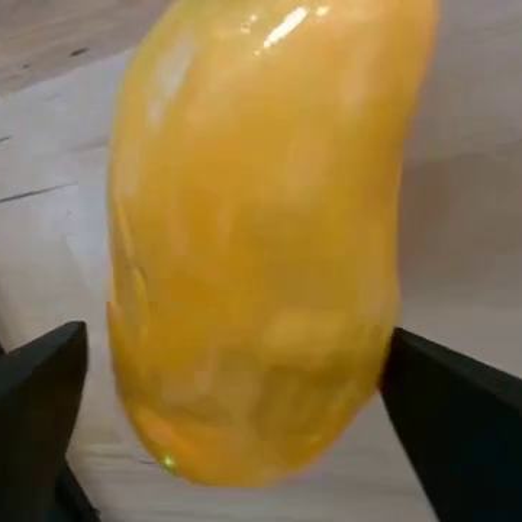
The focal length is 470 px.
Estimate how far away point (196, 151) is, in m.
0.075
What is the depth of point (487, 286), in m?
0.125
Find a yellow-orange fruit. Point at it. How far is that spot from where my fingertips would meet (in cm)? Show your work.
Where the fingertips would meet: at (241, 347), depth ≈ 11.0 cm
Yellow-orange fruit: at (224, 421), depth ≈ 8.8 cm
Ahead = object depth - fingertip depth = 8.8 - 11.0 = -2.2 cm
Right of the fingertips ≈ -0.5 cm
Down from the fingertips ≈ 1.0 cm
Distance = √(ahead² + right² + down²) = √((-2.2)² + (-0.5)² + 1.0²) = 2.5 cm
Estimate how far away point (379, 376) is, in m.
0.098
